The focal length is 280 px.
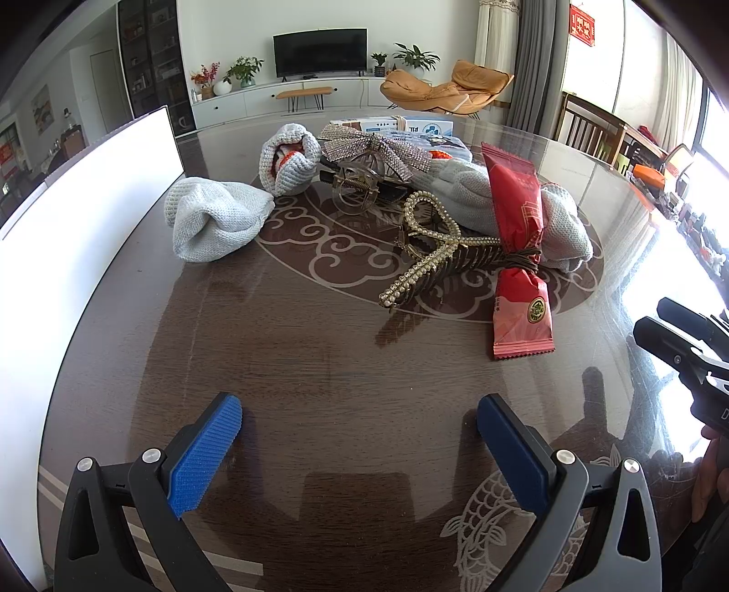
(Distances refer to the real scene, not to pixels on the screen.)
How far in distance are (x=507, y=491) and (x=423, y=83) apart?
2.254 metres

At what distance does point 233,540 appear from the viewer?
0.079 m

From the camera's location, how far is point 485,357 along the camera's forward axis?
0.132m

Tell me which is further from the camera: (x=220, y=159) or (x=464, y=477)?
(x=220, y=159)

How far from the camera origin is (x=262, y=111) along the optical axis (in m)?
2.072

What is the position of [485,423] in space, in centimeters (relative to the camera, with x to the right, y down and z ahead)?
(5.2, 4.3, 10.1)

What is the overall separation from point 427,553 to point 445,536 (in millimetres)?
10

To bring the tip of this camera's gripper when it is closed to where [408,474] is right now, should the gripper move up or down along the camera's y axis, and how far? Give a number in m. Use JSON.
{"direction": "down", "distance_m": 0.029}

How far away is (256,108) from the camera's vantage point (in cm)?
204.4

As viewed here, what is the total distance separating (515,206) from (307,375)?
0.458 ft

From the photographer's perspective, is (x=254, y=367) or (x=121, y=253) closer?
(x=254, y=367)

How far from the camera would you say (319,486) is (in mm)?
97

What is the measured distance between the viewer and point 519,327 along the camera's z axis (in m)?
0.126

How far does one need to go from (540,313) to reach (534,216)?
5.2 cm

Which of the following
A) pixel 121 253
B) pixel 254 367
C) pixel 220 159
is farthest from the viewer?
pixel 220 159

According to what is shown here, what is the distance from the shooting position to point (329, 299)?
154mm

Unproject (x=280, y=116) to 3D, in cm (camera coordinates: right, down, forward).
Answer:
(-15.2, -39.5, 43.5)

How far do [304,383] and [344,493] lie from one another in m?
0.053

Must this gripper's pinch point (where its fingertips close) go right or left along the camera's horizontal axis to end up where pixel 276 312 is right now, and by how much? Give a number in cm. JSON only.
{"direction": "left", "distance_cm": 4.4}

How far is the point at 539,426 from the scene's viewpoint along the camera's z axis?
10.8 cm

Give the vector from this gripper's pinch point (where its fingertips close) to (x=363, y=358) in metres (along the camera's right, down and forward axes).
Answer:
(0.003, -0.015, 0.002)

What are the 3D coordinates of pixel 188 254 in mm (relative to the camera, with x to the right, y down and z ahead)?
(-112, -41, 158)

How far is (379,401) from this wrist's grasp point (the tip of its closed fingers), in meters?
0.015

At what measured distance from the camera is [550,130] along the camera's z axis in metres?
1.542

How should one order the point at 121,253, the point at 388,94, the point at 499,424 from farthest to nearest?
the point at 388,94, the point at 121,253, the point at 499,424

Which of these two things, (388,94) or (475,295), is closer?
(475,295)

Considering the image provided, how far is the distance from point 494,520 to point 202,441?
0.386ft
